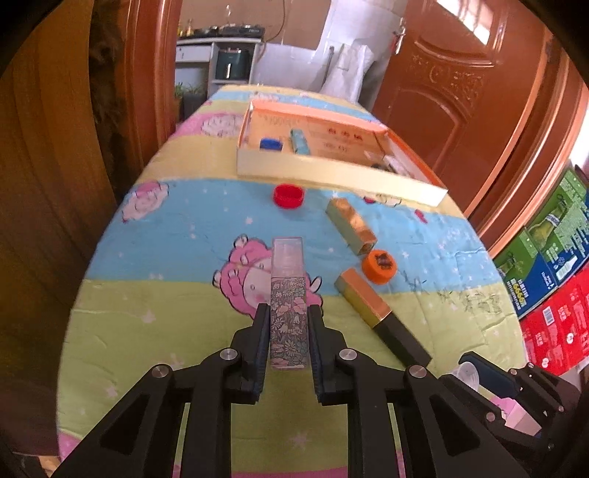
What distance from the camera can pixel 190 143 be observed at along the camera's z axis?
276mm

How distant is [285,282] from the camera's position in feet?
0.409

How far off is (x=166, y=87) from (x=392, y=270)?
392 millimetres

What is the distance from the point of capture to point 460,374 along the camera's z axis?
10.7 centimetres

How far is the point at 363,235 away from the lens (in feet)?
0.626

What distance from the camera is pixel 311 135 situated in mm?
340

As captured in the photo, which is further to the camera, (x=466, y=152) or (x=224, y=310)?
(x=466, y=152)

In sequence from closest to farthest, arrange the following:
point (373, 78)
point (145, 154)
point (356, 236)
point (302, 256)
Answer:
point (302, 256) < point (356, 236) < point (145, 154) < point (373, 78)

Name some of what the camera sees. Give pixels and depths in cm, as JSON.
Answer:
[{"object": "short gold box", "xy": [352, 226], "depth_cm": 19.5}, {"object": "red cap", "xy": [289, 196], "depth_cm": 22.3}, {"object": "orange cap", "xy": [379, 267], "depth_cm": 17.7}, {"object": "long gold-and-black box", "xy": [379, 313], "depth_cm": 14.8}]

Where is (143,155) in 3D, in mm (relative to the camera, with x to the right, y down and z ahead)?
(-209, -136, 251)

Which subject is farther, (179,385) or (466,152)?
(466,152)

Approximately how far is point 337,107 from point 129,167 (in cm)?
57.4

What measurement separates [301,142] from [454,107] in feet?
2.290

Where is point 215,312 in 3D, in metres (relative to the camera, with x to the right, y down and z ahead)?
(-0.049, 0.040, 0.140)

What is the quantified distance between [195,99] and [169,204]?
1797 mm

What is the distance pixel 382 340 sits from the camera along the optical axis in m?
0.146

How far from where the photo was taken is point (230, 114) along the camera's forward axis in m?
0.373

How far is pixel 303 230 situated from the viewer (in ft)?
0.663
